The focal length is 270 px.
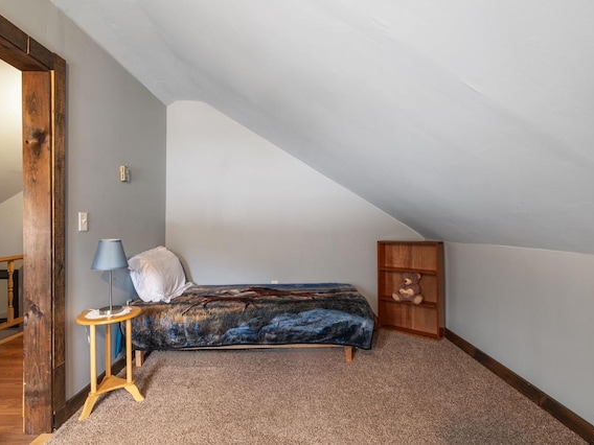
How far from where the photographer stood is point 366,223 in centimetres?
326

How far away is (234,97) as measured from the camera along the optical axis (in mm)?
2503

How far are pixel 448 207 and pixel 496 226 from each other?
1.01 feet

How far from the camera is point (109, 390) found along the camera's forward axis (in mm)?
1746

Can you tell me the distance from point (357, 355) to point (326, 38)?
2.37 m

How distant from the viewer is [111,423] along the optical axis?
5.27ft

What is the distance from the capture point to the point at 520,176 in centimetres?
118

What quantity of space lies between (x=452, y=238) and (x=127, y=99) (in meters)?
3.20

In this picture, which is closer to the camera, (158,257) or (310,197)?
(158,257)

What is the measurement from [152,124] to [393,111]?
2.54m

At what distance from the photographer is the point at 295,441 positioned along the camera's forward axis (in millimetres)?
1459

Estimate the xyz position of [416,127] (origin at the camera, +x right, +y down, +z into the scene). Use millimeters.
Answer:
(572, -451, 1306)

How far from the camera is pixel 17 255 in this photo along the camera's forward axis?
348cm

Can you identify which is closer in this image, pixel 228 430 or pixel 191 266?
pixel 228 430

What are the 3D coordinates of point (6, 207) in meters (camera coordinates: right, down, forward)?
(-3.77, -0.20, 3.60)

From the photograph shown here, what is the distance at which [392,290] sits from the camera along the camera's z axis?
316cm

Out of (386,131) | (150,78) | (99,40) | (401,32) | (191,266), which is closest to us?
(401,32)

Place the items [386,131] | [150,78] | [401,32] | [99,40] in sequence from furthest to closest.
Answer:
[150,78]
[99,40]
[386,131]
[401,32]

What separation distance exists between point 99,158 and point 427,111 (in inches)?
85.1

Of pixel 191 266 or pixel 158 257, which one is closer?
pixel 158 257

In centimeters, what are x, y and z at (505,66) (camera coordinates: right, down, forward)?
(59, -44, 78)

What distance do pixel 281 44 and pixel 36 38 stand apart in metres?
1.39

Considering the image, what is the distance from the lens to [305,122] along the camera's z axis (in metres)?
2.08
